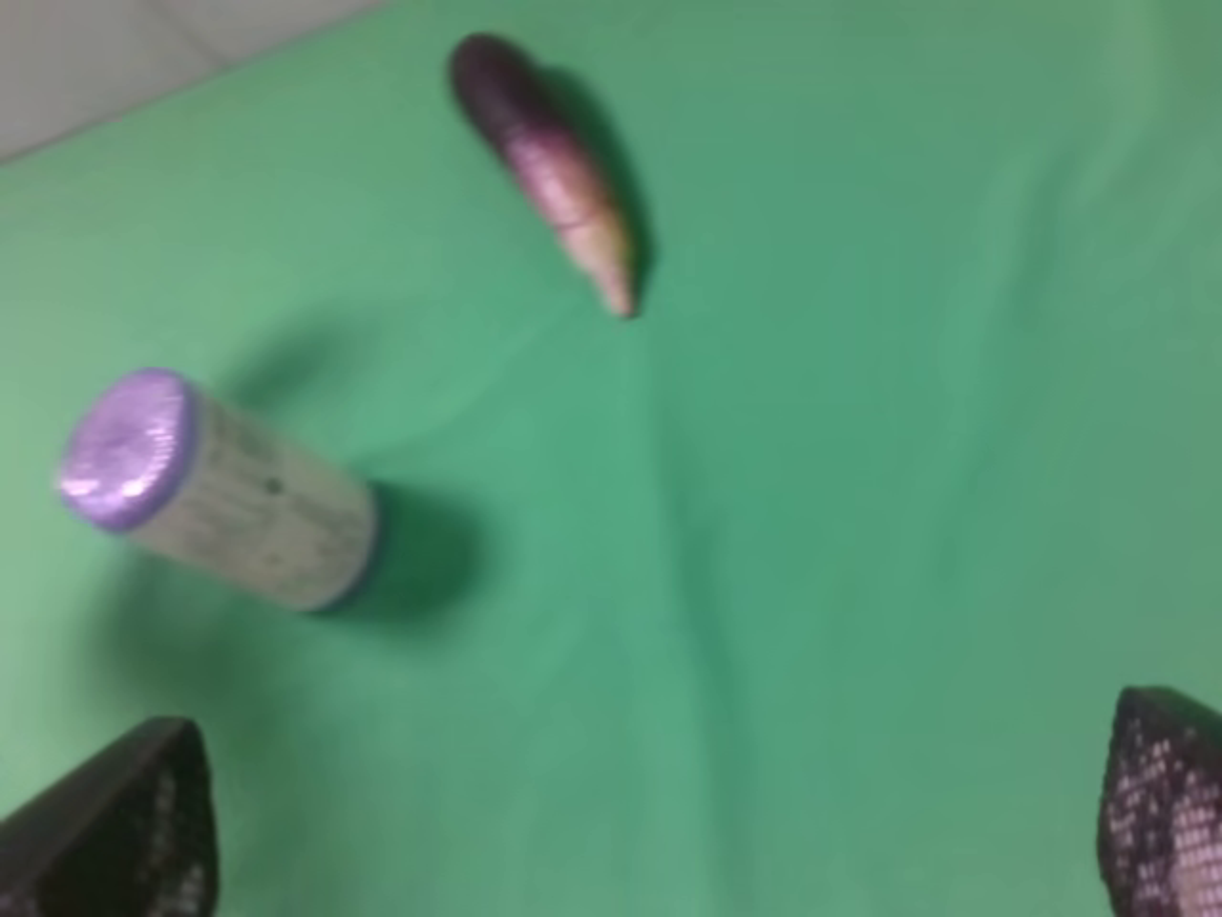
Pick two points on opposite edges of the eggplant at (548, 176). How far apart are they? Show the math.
Real span ≈ 3.2 cm
Edges: (525, 192), (591, 149)
Apparent span = √((591 − 525)² + (192 − 149)²) = 79 px
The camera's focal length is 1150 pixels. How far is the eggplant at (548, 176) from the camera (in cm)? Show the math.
Depth = focal length × real span / apparent span = 1150 × 3.2 / 79 = 46.6 cm
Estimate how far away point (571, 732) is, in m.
0.40
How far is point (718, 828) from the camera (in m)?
0.36
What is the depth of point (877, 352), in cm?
40.6
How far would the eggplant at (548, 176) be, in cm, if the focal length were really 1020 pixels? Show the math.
Depth = focal length × real span / apparent span = 1020 × 3.2 / 79 = 41.3 cm
